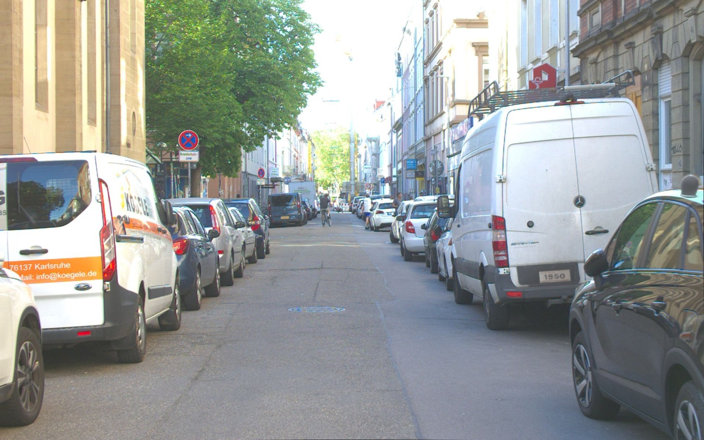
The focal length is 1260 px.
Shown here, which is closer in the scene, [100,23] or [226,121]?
[100,23]

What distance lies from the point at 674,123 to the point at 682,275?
16564 millimetres

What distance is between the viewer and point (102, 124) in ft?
114

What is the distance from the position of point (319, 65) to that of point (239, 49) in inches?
149

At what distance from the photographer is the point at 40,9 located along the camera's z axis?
91.4 ft

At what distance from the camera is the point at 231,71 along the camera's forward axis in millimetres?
43786

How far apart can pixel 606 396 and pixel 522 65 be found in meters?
33.0

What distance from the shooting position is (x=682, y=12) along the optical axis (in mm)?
21122

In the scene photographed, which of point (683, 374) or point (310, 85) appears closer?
point (683, 374)

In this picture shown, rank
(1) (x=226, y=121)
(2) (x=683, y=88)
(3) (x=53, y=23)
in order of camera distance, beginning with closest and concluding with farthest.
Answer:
(2) (x=683, y=88) → (3) (x=53, y=23) → (1) (x=226, y=121)

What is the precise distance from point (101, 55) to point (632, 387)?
29.8 metres

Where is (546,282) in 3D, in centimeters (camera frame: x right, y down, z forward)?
(217, 74, 1385)

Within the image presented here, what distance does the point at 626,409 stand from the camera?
334 inches

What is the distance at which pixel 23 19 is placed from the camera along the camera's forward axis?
966 inches

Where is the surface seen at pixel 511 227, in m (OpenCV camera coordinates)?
(1.80, 0.13, 13.97)

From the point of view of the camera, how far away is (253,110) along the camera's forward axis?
52447 millimetres

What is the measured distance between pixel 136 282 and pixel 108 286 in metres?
0.43

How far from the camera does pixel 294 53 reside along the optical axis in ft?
179

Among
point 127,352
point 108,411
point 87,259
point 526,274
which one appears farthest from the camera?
point 526,274

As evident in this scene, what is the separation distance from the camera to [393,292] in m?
20.3

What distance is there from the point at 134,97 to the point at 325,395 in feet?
93.0

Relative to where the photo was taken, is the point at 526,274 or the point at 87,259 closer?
the point at 87,259

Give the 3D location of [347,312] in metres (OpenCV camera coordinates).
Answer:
(-0.03, 1.27, 16.56)
